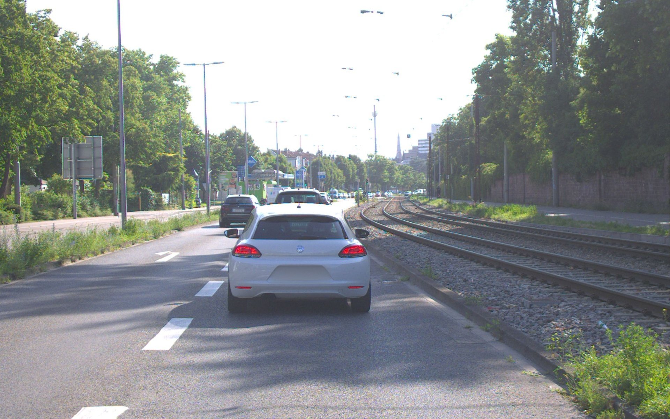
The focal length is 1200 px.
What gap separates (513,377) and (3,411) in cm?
409

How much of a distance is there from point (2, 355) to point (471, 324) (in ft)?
17.7

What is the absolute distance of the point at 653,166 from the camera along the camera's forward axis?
161 feet

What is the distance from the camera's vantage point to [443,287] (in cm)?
1797

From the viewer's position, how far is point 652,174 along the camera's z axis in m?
50.9

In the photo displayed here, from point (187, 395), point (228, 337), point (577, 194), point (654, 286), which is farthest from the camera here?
point (577, 194)

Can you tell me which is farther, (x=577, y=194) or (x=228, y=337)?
(x=577, y=194)

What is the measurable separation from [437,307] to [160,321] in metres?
3.94

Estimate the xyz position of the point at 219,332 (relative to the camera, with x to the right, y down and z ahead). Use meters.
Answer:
(-1.26, 1.41, 13.34)

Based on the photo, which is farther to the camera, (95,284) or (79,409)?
(95,284)

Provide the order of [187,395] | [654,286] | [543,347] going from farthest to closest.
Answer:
[654,286] > [543,347] > [187,395]

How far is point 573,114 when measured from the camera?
67.9 metres

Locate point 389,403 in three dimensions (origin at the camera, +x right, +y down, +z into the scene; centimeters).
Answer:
(42, 143, 872)

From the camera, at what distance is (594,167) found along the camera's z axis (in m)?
60.6

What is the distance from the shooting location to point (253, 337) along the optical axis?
12.9 m

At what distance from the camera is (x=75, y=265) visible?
25447 mm

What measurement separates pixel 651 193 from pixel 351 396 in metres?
44.3

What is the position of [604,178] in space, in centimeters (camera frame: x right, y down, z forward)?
(1407, -135, 6193)

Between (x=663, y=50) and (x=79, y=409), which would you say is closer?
(x=79, y=409)

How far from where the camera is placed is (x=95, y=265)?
2580 centimetres

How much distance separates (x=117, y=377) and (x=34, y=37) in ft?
188

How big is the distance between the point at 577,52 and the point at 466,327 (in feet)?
197

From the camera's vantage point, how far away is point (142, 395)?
9028 millimetres
